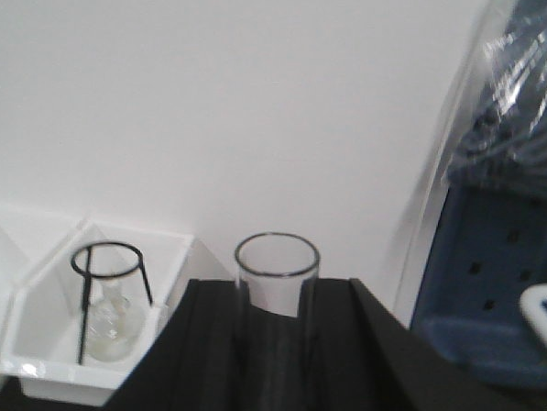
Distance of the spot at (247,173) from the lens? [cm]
62.5
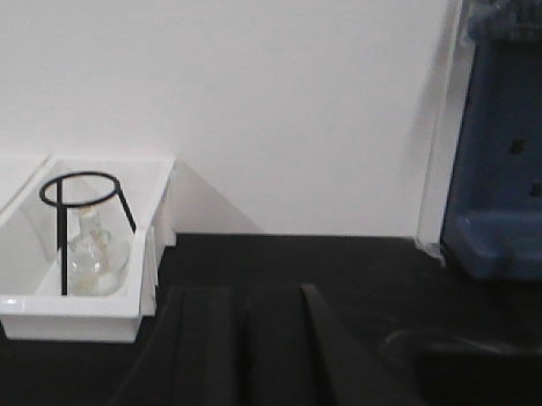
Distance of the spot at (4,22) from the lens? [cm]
62.0
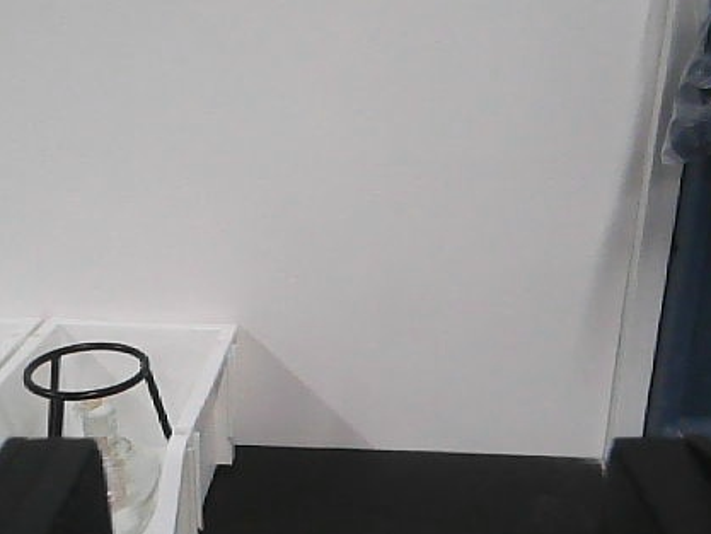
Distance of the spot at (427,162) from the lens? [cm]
64.1
